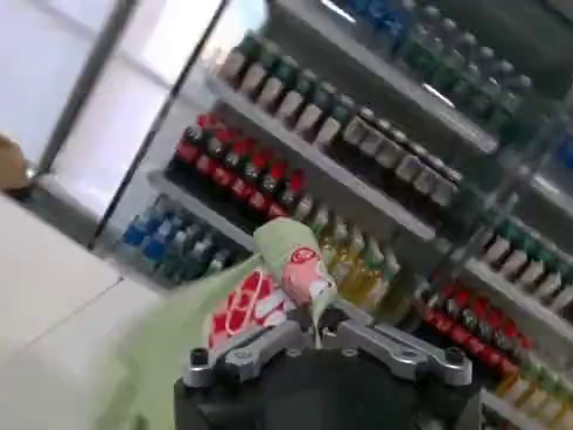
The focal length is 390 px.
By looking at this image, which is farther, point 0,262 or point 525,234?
point 525,234

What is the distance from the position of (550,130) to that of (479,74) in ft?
0.931

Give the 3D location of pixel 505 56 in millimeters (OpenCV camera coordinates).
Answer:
(749, -539, 1302)

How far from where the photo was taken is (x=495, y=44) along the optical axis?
1.307 metres

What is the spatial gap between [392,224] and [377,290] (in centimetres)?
34.9

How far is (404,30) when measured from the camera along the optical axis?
3.990 ft

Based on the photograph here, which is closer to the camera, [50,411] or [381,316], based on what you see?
[50,411]

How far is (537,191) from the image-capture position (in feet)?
4.191

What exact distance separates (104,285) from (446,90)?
1.174 metres

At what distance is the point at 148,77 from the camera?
1845 mm

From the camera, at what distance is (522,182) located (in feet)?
3.696

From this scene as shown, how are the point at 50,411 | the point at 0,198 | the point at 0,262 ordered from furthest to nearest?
the point at 0,198
the point at 0,262
the point at 50,411

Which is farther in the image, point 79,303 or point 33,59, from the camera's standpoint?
point 33,59

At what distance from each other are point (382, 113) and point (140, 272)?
1.064m

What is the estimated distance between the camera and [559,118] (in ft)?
3.519

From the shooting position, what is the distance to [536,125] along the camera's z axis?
1132mm

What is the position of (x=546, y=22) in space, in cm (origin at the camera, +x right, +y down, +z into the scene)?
(84.8, -62.5, 124.1)

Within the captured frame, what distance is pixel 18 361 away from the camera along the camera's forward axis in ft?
1.232

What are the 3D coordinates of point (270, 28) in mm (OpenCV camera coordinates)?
(-63, -726, 1509)

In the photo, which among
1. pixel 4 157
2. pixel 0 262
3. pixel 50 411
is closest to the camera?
pixel 50 411

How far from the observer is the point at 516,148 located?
1.152m

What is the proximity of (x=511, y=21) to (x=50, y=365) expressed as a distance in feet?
5.101

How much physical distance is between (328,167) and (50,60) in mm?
1543
